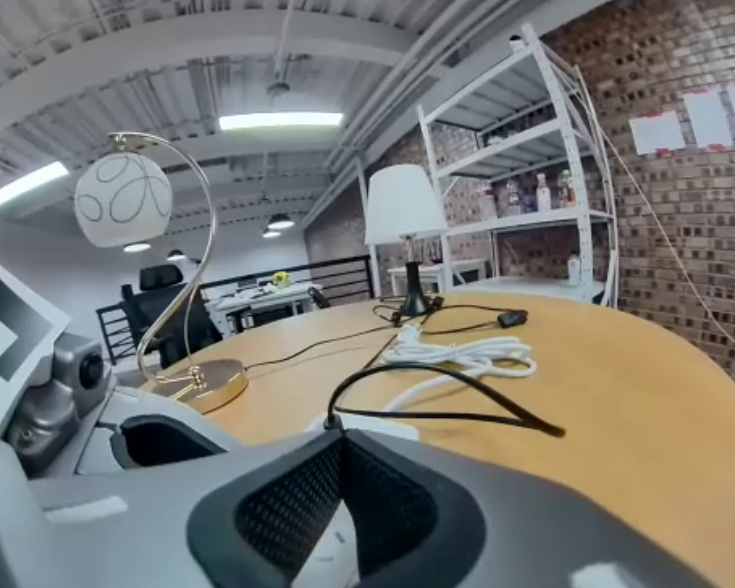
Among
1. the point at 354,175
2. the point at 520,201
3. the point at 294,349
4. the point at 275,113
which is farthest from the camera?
the point at 354,175

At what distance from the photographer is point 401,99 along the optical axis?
7.044 feet

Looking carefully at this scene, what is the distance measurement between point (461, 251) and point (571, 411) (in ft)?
7.22

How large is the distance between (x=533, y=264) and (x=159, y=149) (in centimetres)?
410.5

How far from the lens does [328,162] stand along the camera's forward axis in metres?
3.52

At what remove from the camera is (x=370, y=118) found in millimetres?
2509

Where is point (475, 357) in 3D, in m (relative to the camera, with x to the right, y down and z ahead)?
(0.135, 0.077, 0.283)

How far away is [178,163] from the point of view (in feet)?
7.86

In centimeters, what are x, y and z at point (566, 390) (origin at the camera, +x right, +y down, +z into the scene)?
(20.7, 9.4, 20.3)

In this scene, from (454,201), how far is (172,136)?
3311 millimetres

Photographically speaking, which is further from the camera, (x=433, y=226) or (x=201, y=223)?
(x=201, y=223)

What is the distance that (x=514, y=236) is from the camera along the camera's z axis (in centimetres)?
168.1

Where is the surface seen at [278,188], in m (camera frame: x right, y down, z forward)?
(-1.588, -1.950, 4.125)

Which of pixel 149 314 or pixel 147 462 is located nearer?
pixel 147 462

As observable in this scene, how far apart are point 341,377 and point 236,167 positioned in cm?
406.8

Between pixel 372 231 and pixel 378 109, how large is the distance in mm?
2572

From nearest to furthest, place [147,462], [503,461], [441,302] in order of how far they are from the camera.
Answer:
1. [147,462]
2. [503,461]
3. [441,302]

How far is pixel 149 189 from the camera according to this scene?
0.21 m

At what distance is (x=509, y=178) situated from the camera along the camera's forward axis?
159.3 centimetres

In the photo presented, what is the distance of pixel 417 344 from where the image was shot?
0.33 meters

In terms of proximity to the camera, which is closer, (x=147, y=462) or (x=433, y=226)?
(x=147, y=462)

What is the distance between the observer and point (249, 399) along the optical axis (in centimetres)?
27.6

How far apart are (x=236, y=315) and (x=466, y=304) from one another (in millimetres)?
1434
